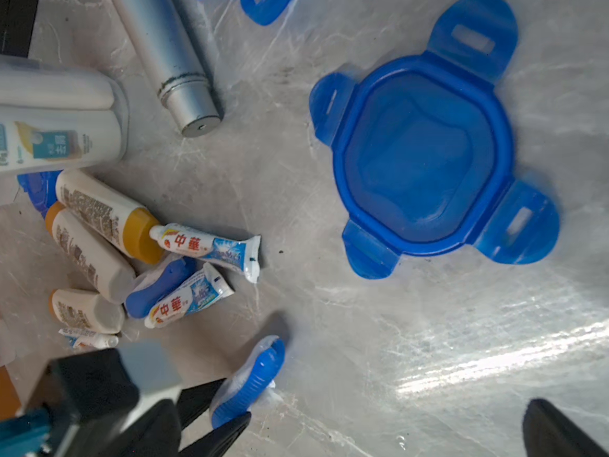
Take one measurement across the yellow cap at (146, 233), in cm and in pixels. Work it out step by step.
Real size ≈ 3.4 cm
Endpoints: (135, 257), (154, 218)
Size in the image = √((154 - 135)² + (257 - 218)²) = 43 px
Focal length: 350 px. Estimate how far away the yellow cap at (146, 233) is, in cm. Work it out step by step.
Distance = focal length · real size / size in the image = 350 · 3.4 / 43 = 27.7 cm
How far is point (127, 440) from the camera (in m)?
0.078
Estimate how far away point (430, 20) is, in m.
0.156
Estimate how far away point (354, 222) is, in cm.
18.7
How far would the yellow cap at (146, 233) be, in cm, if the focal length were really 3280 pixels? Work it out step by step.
Distance = focal length · real size / size in the image = 3280 · 3.4 / 43 = 259.3 cm
